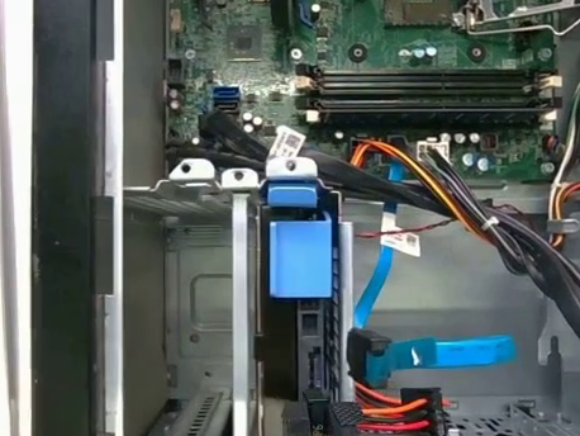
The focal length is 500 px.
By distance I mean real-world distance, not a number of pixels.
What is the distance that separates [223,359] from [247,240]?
0.169 m

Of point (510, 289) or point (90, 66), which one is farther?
point (510, 289)

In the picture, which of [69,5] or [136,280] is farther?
[136,280]

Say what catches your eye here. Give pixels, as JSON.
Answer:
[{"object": "blue flat disk wire", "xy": [442, 350]}]

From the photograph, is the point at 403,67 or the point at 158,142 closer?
the point at 158,142

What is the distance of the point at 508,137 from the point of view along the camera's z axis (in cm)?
31.6

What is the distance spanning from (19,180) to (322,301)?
25.4 centimetres

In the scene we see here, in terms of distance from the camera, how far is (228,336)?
0.323 metres

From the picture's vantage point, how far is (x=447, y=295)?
32.8cm

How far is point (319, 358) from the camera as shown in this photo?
0.175 m

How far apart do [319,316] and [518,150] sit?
208 millimetres

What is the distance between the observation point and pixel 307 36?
1.047ft

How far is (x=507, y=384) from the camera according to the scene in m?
0.325

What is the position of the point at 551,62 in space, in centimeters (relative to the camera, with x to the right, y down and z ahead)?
(16.5, -9.8, 31.8)

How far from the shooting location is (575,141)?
31.2 centimetres

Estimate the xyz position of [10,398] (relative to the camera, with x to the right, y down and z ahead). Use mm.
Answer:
(-185, 120, 326)

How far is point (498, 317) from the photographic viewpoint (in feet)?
1.075
